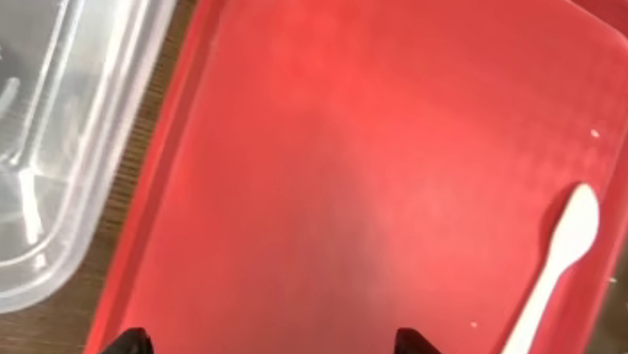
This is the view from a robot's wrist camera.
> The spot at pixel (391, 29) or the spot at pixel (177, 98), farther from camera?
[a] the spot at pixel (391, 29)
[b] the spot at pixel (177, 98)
[a]
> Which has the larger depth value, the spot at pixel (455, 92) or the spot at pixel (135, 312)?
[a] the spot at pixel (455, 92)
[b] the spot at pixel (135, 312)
[a]
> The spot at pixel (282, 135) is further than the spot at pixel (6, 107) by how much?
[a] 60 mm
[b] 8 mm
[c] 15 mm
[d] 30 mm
[a]
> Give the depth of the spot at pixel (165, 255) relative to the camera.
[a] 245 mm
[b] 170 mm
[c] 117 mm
[a]
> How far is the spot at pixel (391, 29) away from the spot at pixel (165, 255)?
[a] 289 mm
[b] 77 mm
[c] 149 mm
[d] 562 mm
[c]
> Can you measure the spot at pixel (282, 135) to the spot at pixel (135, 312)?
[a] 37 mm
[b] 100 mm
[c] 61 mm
[b]
